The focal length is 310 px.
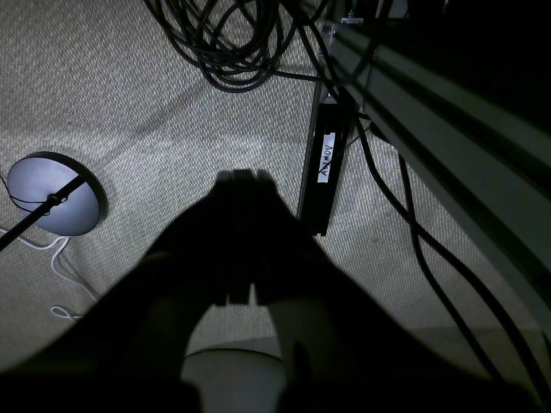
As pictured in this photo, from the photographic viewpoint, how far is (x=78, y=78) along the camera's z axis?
424 mm

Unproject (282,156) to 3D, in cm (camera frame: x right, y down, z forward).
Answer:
(0.9, -7.5, 47.6)

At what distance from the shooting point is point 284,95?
42.9 cm

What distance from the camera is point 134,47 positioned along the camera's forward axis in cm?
39.9

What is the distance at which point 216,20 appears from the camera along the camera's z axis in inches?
15.16

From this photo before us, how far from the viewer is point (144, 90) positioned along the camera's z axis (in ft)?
1.412

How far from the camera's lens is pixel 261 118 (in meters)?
0.447

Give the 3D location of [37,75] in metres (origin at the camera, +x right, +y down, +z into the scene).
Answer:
(-0.349, -0.193, 0.423)

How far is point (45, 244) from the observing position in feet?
1.791

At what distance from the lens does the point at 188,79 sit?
421mm

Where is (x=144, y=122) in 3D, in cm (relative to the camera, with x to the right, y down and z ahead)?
(-19.8, -12.7, 45.6)

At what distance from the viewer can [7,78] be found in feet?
1.401
